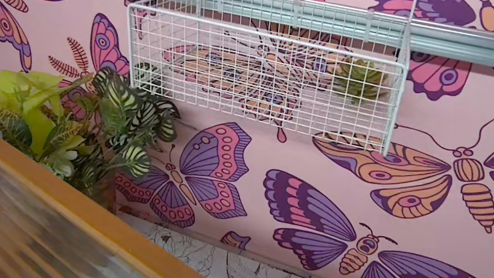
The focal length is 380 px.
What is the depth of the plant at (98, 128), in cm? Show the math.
Physical span ≈ 21.6 cm
Edge pixels: (10, 71), (150, 162)
Span in pixels = √((150 - 10)² + (162 - 71)²) = 167 px
Depth = focal length × physical span / span in pixels = 380 × 21.6 / 167 = 49.1 cm
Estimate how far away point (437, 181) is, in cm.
53.6
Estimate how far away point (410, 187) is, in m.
0.553
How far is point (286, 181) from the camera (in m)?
0.613
